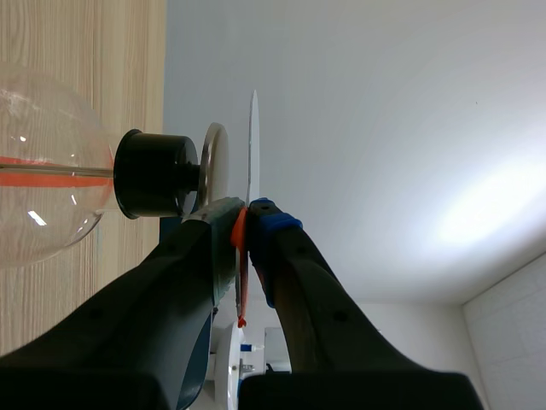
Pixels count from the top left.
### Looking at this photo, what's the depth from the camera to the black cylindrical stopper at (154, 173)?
Approximately 13.3 cm.

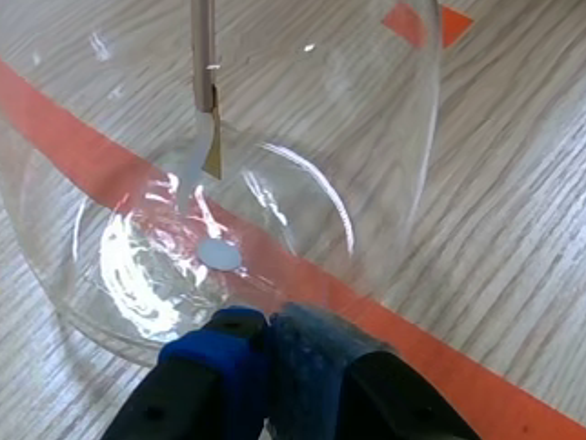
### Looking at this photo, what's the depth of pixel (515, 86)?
Approximately 23.4 cm.

